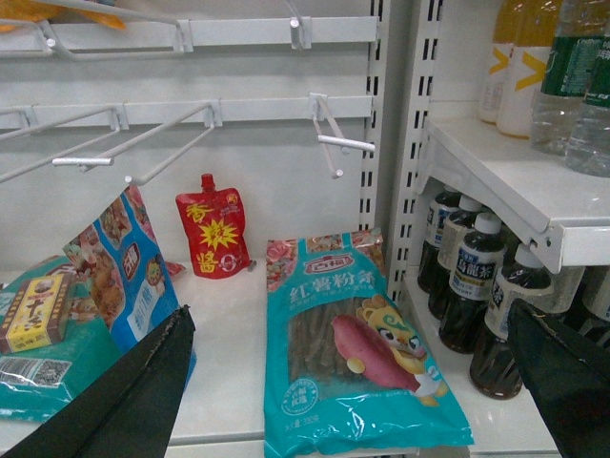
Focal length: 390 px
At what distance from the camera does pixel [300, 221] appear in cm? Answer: 67.3 cm
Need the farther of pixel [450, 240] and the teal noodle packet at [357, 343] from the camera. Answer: pixel [450, 240]
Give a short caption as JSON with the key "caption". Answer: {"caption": "Packaged foods and bottles on white store shelves"}
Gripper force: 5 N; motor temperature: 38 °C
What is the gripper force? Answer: 5 N
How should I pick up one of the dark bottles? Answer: Grip it around the body and lift it straight up so it doesn't knock its neighbours.
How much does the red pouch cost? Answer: Can't tell from the photo.
